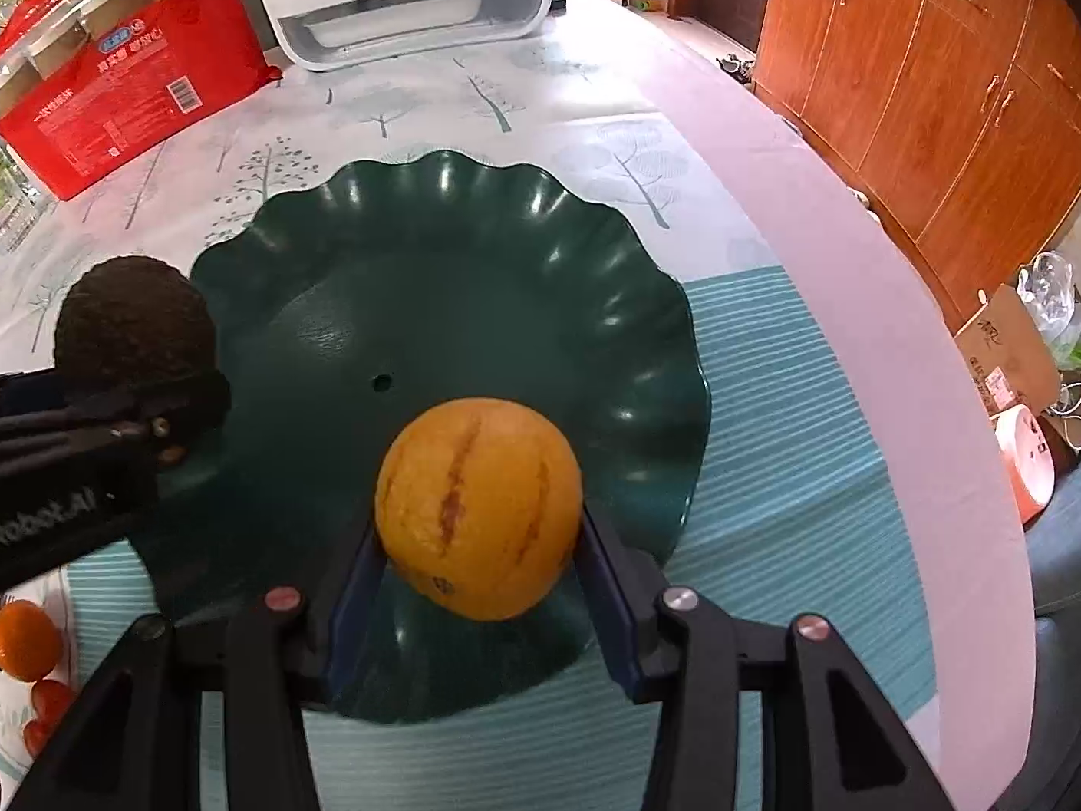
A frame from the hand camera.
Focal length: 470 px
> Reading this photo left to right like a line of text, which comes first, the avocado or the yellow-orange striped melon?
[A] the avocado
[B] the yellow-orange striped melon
[A]
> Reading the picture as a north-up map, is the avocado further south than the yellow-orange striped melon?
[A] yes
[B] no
[B]
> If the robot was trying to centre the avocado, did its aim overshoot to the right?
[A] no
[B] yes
[B]
